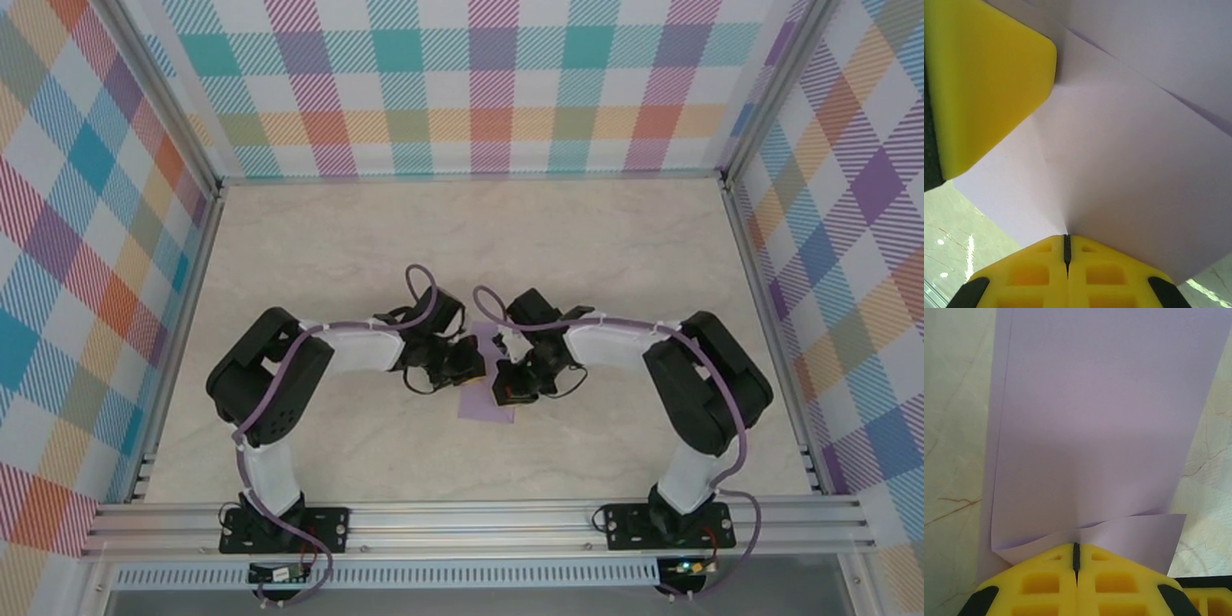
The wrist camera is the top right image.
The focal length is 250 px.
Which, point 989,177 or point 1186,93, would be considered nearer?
point 1186,93

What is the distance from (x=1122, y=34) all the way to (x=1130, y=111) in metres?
0.019

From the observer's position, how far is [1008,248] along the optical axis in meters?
0.127

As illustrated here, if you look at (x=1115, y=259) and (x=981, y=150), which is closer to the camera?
(x=981, y=150)

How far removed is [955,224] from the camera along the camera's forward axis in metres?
0.147

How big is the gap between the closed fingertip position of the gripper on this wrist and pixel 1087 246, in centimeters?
1.4

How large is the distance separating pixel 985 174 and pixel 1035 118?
0.044 metres

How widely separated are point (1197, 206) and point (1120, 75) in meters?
0.040

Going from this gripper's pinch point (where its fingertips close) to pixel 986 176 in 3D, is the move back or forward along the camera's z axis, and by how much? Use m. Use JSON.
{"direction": "forward", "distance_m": 0.019}

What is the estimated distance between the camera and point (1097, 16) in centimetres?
6.2

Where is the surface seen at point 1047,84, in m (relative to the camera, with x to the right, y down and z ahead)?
(-0.008, -0.019, 0.069)

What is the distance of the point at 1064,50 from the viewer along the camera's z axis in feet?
0.229

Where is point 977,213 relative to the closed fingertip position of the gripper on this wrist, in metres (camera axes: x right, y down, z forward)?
(-0.049, -0.004, 0.036)

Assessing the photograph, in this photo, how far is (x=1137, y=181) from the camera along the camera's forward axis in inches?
2.94

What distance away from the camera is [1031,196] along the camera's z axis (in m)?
0.101

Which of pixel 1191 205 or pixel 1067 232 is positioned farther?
pixel 1067 232

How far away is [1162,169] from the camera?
70 mm

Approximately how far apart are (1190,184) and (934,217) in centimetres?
15.6

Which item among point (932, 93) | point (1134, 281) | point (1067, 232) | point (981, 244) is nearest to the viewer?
point (932, 93)

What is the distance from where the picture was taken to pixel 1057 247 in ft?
0.261

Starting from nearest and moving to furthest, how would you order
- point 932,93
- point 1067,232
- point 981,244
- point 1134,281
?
1. point 932,93
2. point 1134,281
3. point 1067,232
4. point 981,244

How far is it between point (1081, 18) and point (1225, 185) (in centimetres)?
5.5

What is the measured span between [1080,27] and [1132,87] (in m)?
0.021

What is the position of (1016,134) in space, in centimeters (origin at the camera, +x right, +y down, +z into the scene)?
(-2.3, -0.7, 9.2)

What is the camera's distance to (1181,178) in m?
0.068

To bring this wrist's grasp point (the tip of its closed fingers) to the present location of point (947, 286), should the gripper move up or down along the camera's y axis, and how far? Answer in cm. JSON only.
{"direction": "down", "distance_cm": 7.4}

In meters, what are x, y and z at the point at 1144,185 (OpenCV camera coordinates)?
(0.019, 0.009, 0.074)
